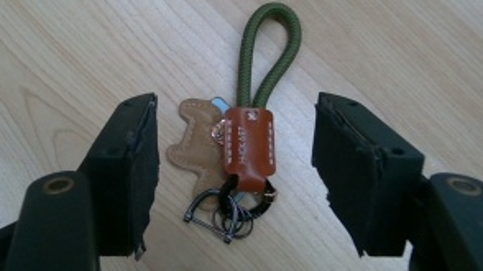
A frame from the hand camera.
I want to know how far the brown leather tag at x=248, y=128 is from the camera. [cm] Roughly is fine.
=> 17 cm
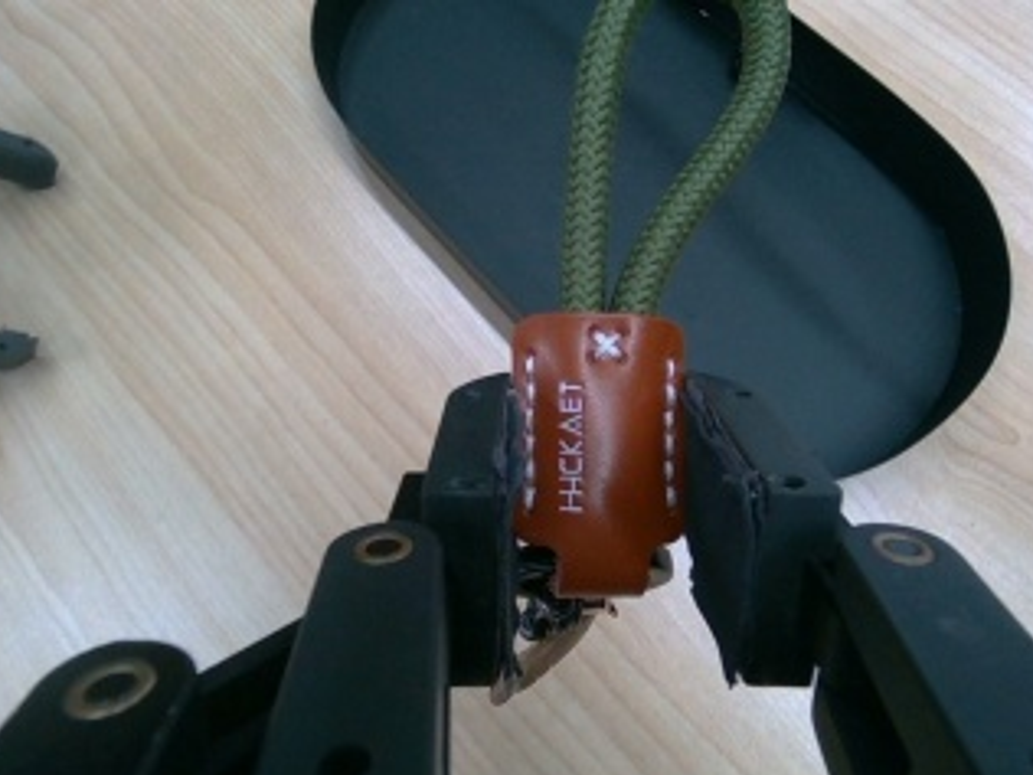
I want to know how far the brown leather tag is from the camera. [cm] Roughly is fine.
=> 9 cm
